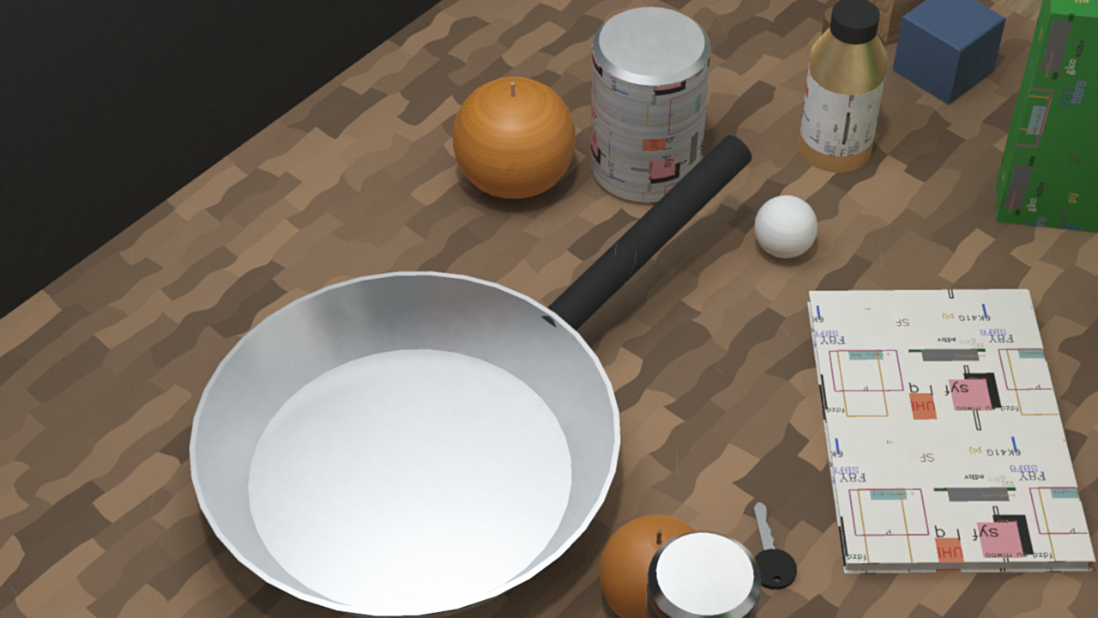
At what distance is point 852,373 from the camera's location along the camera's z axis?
1.072 meters

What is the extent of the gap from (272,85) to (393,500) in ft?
1.422

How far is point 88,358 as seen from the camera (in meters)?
1.097

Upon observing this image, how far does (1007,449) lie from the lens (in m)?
1.035

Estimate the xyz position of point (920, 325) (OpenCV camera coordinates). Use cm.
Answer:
(22.7, 1.0, 109.7)

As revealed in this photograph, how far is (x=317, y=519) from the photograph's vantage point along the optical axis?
1.013 metres

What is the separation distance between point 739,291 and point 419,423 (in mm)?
223

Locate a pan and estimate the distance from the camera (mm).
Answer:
(422,428), 1055 mm

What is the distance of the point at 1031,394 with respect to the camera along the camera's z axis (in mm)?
1061

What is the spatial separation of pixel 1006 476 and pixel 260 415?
17.02 inches

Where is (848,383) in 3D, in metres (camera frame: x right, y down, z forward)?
(0.178, 0.044, 1.067)

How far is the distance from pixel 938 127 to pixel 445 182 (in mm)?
340

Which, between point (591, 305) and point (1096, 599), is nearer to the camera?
point (1096, 599)

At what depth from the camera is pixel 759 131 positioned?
1.227m

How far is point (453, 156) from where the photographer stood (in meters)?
1.212

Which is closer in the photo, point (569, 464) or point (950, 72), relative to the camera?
point (569, 464)

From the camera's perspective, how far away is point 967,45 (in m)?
1.209

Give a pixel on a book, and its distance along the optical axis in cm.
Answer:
(944, 434), 104.2 cm

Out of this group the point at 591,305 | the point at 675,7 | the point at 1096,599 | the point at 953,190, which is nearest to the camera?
the point at 1096,599
